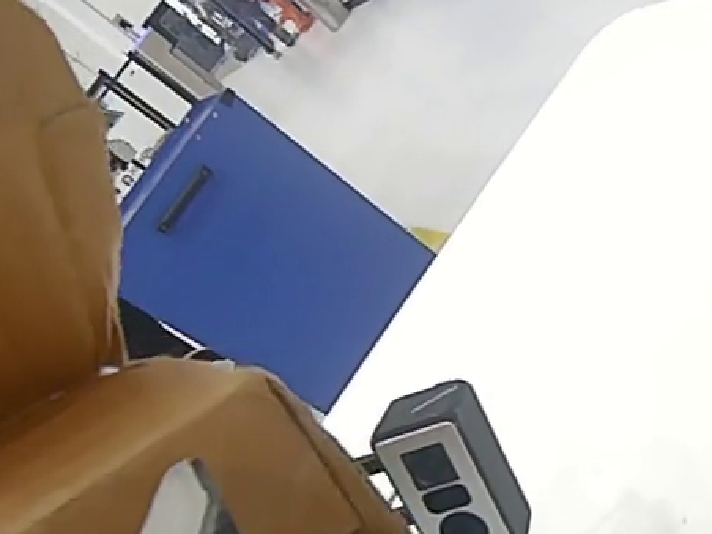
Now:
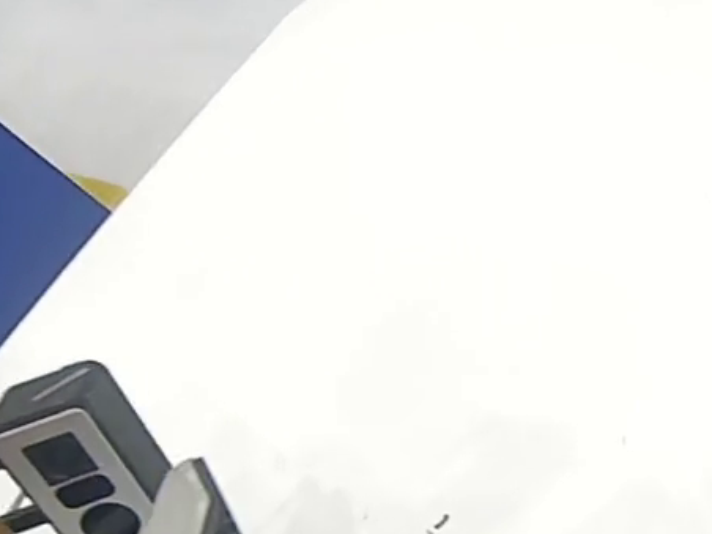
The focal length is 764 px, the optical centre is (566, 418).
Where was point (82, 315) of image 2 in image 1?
[422, 346]
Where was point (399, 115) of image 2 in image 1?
[701, 128]
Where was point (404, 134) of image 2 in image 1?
[707, 145]
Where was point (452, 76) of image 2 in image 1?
out of view
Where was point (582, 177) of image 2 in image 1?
out of view
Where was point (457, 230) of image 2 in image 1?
out of view
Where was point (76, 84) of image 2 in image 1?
[397, 147]
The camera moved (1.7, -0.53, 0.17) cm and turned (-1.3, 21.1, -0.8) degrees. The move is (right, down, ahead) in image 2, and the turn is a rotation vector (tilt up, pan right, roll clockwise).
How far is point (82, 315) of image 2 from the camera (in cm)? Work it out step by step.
In image 1: (422, 346)
Lens distortion: too large to triangulate
Depth by eye ≈ 55.7 cm
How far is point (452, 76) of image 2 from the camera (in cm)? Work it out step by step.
In image 1: out of view, so can't triangulate
Depth by eye ≈ 52.9 cm
